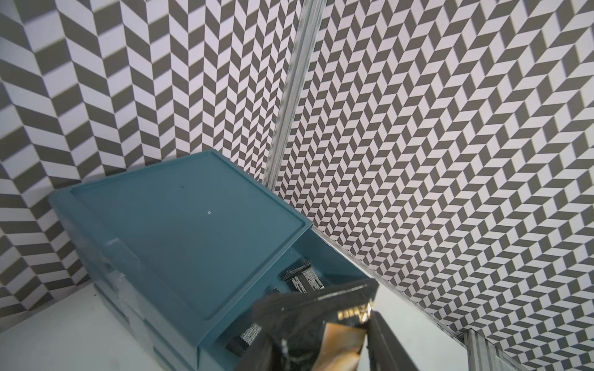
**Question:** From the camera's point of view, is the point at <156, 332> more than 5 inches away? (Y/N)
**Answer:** Y

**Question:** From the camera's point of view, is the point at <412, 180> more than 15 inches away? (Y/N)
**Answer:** Y

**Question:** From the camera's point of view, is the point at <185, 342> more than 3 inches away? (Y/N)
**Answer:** Y

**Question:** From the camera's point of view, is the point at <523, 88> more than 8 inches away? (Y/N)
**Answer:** Y

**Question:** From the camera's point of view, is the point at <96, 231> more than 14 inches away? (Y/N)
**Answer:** N

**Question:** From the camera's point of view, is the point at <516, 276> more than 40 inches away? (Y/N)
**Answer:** N

